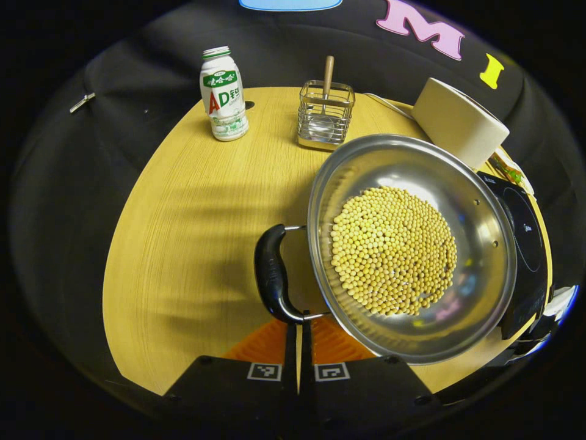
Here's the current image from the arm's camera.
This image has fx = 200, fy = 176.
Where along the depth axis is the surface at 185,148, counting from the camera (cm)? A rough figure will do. Maybe 29 cm.
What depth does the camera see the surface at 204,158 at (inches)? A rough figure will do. Close to 11 in.
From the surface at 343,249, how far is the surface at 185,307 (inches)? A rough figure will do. Somewhere around 8 in.
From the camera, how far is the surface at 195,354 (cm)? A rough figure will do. That's 15 cm.
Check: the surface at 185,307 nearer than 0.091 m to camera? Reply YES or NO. NO
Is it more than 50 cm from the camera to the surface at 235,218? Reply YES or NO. NO
